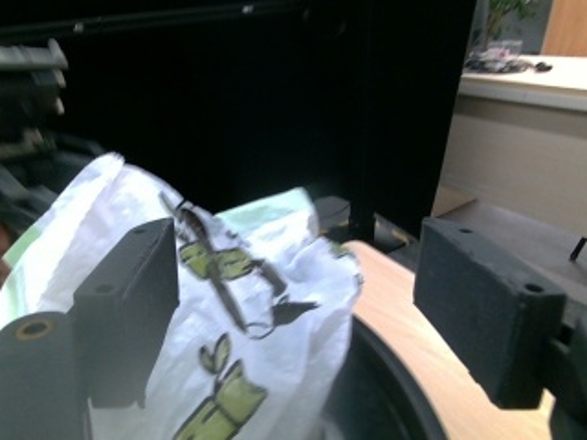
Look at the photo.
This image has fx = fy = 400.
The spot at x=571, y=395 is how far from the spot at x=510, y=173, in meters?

around 1.762 meters

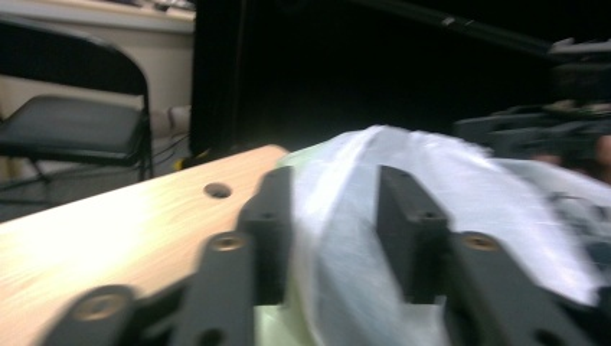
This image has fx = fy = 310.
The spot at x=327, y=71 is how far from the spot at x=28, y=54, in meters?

around 1.021 meters

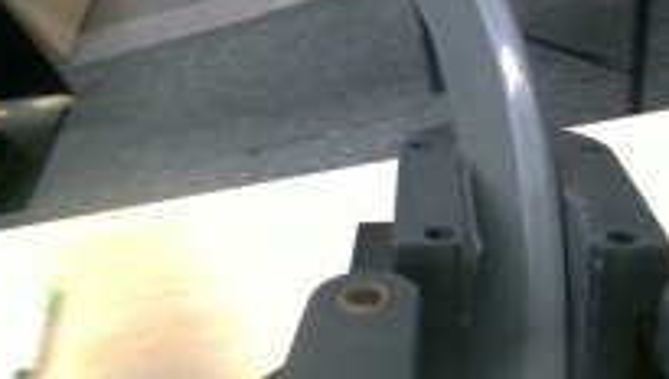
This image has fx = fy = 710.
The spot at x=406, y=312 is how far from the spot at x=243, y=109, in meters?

around 1.526 meters

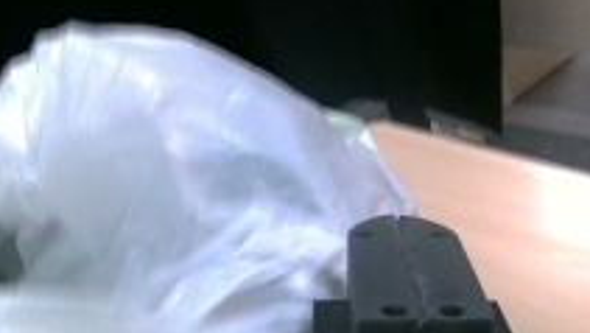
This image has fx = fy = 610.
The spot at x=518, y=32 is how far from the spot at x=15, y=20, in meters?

around 1.348 meters

